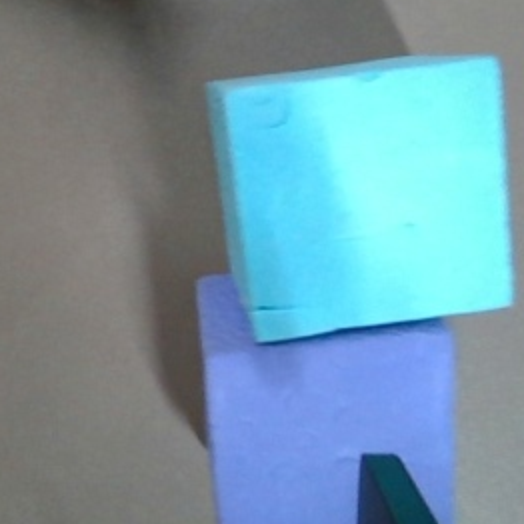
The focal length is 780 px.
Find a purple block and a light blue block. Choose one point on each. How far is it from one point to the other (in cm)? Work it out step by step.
Purple block: pixel (325, 423), depth ≈ 18.5 cm
Light blue block: pixel (361, 193), depth ≈ 17.3 cm
Difference across the image ≈ 5.5 cm
Depth difference = 18.5 − 17.3 = 1.2 cm
Total distance = √(difference across the image² + depth difference²) = √(5.5² + 1.2²) = 5.6 cm
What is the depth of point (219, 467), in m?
0.187
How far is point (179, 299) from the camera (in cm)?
23.8
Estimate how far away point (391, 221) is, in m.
0.174
